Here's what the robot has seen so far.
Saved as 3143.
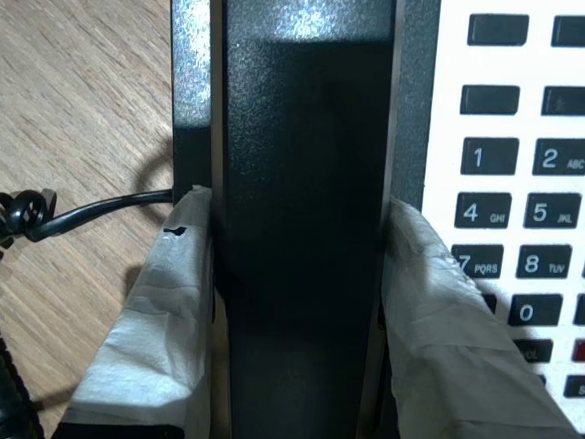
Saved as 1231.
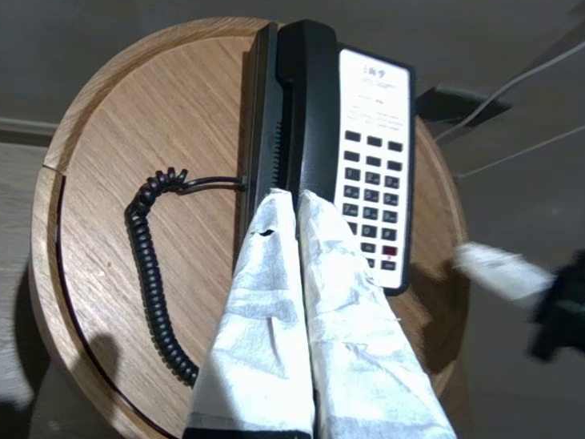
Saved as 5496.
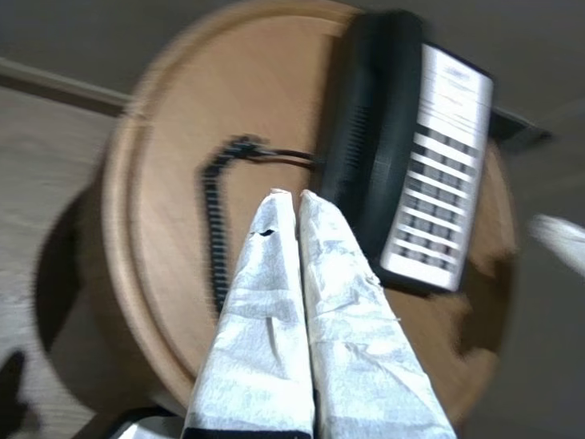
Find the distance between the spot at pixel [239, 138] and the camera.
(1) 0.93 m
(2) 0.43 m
2
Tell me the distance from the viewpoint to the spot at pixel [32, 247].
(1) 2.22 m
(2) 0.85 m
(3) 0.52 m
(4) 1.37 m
2
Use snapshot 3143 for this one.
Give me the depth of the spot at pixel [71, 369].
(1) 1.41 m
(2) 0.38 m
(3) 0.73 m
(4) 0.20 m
4
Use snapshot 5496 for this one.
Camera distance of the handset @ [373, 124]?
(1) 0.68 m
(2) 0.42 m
2
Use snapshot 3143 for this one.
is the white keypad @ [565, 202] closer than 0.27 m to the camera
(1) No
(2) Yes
2
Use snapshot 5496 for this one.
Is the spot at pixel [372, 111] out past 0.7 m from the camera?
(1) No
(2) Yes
1
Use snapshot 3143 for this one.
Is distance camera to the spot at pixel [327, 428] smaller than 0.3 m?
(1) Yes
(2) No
1
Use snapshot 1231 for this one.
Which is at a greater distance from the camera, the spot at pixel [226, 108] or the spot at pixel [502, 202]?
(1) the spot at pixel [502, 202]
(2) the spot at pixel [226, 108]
1
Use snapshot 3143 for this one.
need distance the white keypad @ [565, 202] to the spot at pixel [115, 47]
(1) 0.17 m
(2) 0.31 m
1
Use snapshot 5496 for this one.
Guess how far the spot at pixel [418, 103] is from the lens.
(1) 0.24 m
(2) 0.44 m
2
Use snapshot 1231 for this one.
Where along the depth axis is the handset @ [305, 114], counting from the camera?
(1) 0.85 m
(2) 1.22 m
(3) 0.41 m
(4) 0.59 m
3
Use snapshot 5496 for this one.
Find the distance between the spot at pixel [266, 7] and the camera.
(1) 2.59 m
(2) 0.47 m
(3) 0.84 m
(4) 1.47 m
2
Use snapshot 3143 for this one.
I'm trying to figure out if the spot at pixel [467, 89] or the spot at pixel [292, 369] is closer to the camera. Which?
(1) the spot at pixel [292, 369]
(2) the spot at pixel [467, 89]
1
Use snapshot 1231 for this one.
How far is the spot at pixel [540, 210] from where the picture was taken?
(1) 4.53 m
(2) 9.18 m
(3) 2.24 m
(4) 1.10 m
4
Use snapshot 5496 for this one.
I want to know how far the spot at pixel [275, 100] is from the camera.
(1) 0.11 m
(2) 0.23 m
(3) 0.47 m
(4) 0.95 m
3
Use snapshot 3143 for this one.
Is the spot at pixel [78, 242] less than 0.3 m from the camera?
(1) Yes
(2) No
1
